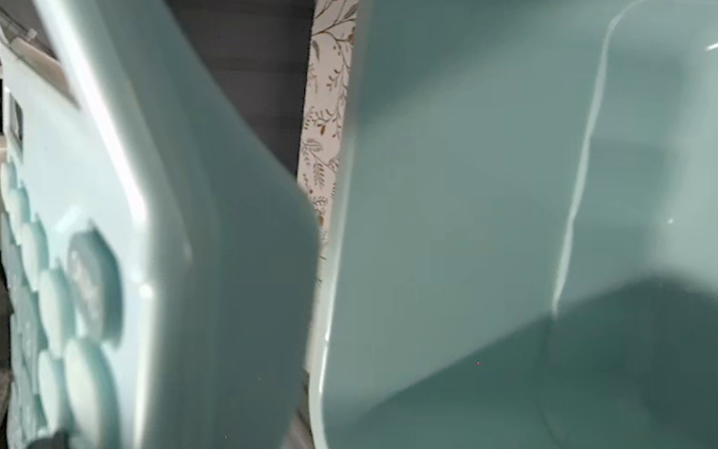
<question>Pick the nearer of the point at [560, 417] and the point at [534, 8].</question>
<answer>point at [534, 8]</answer>
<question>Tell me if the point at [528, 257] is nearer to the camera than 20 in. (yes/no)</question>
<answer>Yes.</answer>
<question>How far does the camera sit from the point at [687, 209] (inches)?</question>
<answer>12</answer>
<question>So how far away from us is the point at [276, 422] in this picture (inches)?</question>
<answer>3</answer>
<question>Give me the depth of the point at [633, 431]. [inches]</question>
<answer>13</answer>
